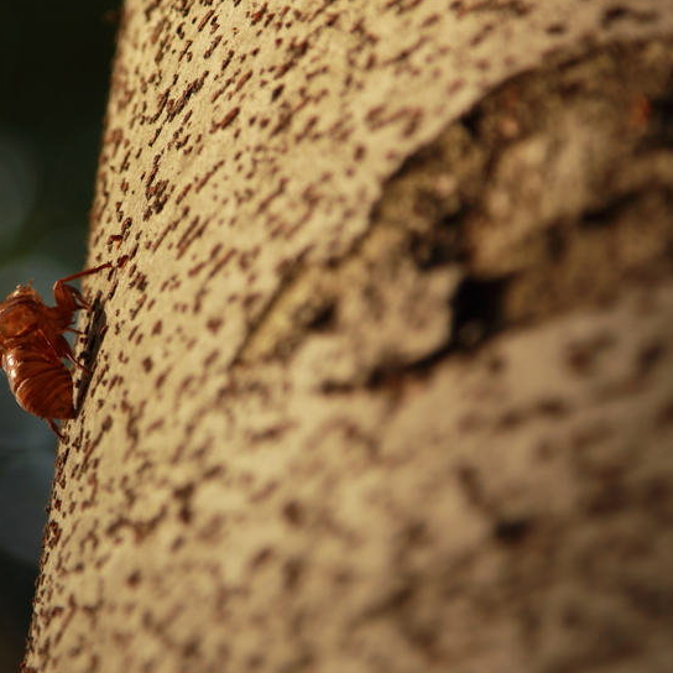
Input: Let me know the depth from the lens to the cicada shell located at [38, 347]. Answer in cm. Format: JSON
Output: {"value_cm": 20.5}
